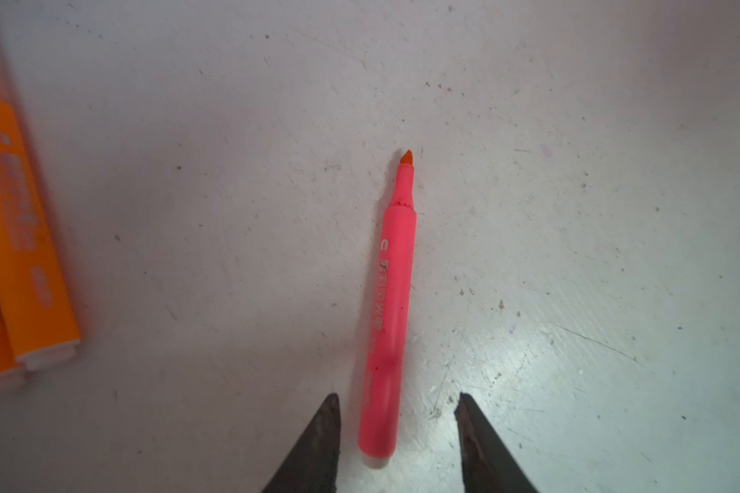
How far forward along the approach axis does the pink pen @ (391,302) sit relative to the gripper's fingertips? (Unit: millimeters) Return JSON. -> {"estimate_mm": 34}
